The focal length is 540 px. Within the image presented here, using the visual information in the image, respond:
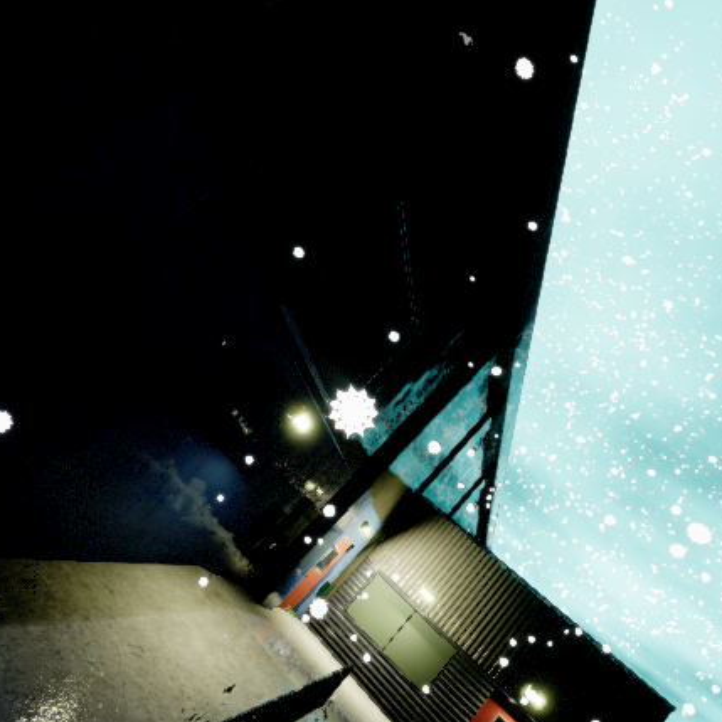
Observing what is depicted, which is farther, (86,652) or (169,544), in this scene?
(169,544)

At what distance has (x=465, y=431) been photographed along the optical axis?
17068mm

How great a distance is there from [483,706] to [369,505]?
19.2 feet

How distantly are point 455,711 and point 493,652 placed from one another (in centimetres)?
176

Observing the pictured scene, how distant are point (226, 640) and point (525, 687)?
9207 millimetres

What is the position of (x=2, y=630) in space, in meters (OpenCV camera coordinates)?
(-3.66, 2.78, 5.40)

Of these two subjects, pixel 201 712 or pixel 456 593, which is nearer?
pixel 201 712

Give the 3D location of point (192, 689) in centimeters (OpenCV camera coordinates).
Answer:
(-213, 420, 669)

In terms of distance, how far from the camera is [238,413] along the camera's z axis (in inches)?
323

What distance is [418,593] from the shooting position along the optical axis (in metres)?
15.2

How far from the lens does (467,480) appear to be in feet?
69.4

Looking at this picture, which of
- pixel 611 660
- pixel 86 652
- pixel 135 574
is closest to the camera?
pixel 86 652

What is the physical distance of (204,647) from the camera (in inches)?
303

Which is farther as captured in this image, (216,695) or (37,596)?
(216,695)

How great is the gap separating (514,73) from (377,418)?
7.15 metres

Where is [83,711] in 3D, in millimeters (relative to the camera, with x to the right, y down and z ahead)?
(-2758, 3508, 5226)

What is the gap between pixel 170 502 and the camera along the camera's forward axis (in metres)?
8.18

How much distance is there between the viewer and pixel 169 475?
7792 mm

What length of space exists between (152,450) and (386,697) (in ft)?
35.5

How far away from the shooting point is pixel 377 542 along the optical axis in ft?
52.4

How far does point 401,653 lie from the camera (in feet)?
47.8

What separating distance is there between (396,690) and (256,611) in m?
5.66

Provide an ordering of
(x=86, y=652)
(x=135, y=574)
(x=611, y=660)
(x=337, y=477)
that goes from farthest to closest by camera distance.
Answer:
1. (x=611, y=660)
2. (x=337, y=477)
3. (x=135, y=574)
4. (x=86, y=652)
